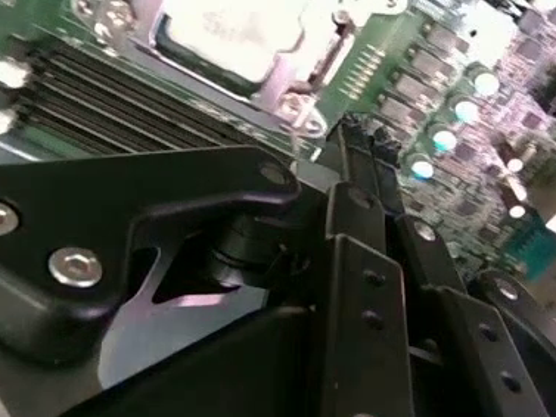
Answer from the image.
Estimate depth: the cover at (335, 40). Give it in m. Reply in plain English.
I'd estimate 0.206 metres.
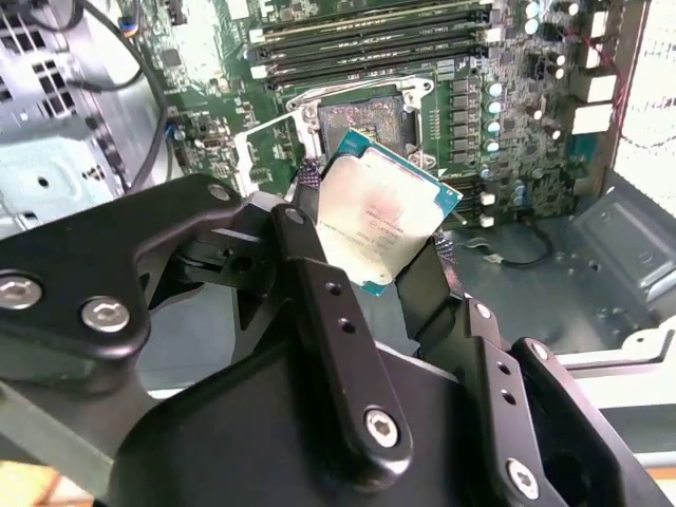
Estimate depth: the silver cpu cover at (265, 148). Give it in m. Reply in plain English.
I'd estimate 0.314 metres.
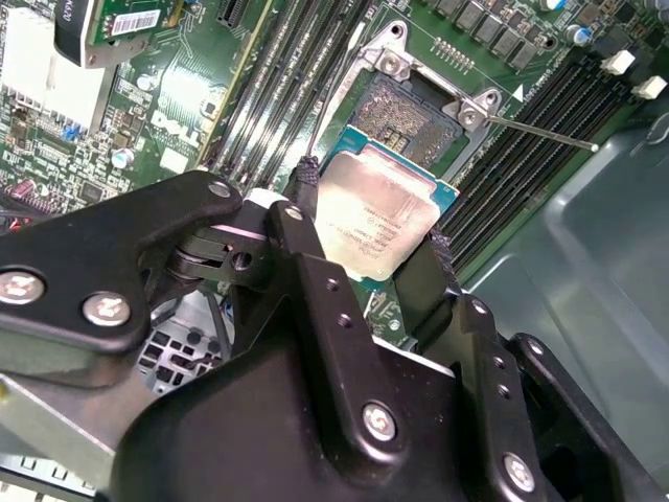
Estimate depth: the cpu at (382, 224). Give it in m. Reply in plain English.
I'd estimate 0.144 metres.
